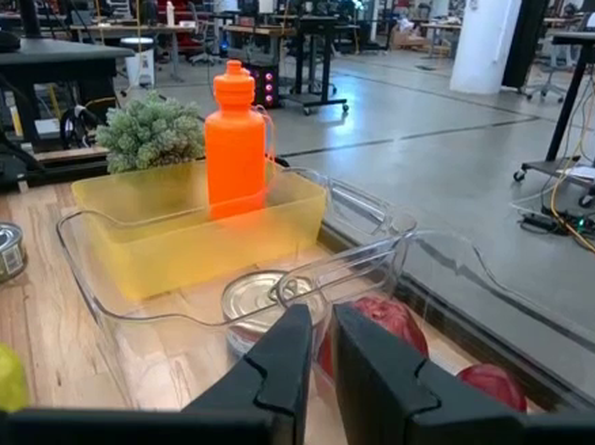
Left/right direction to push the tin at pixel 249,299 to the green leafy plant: left.
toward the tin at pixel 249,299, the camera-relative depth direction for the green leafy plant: closer
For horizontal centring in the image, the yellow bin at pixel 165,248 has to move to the right.
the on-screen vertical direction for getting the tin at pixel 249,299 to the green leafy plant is up
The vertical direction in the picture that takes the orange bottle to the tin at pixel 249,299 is down.
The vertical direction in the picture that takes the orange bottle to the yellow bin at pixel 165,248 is down.
